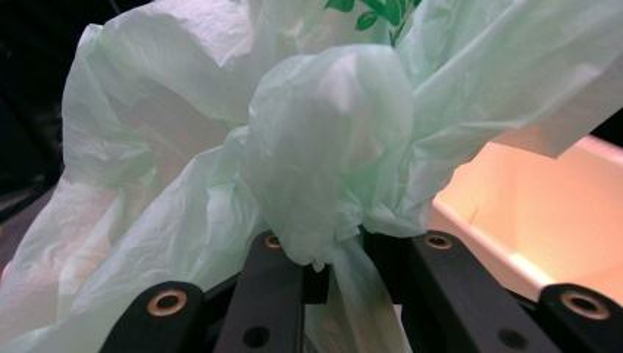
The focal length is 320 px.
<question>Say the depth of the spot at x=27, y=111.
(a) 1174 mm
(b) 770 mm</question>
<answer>a</answer>
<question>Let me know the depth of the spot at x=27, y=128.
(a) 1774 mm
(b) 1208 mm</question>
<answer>b</answer>
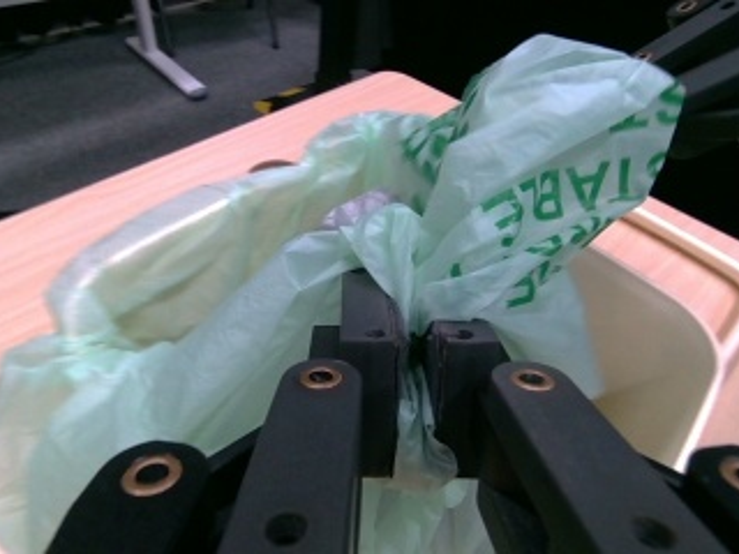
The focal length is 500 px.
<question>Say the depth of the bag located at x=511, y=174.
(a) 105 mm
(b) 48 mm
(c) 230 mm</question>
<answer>a</answer>
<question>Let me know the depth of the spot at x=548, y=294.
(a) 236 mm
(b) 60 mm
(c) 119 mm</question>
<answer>c</answer>
